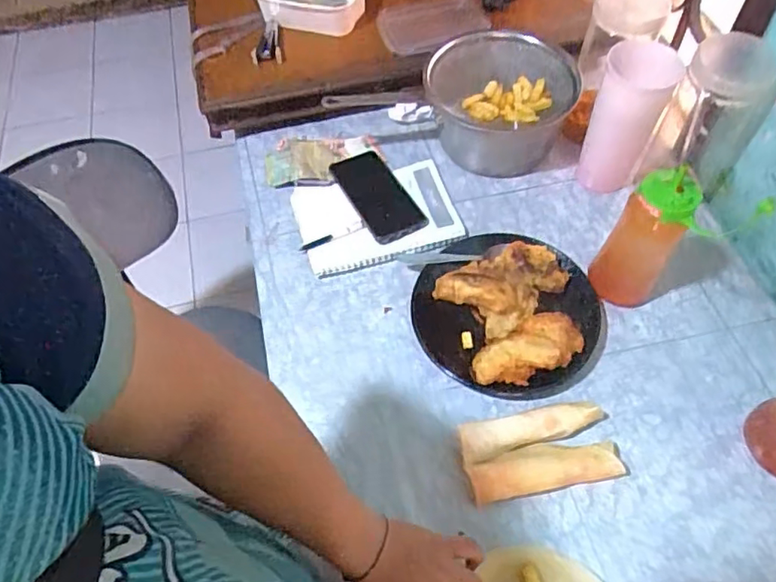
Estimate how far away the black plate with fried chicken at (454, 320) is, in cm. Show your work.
Opposite edges: (410, 316), (605, 316)
Physical size ~ 23.2 cm
Size in the image = 605 - 410 = 195 px
Focal length ~ 590 px
Depth = focal length * physical size / size in the image = 590 * 23.2 / 195 = 70.2 cm
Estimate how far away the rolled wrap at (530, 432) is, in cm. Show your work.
Opposite edges: (458, 445), (605, 415)
Physical size ~ 16.2 cm
Size in the image = sqrt((605 - 458)**2 + (445 - 415)**2) = 150 px
Depth = focal length * physical size / size in the image = 590 * 16.2 / 150 = 63.7 cm
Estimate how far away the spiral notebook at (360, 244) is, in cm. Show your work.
Opposite edges: (300, 235), (451, 198)
Physical size ~ 21.0 cm
Size in the image = sqrt((451 - 300)**2 + (235 - 198)**2) = 155 px
Depth = focal length * physical size / size in the image = 590 * 21.0 / 155 = 79.9 cm
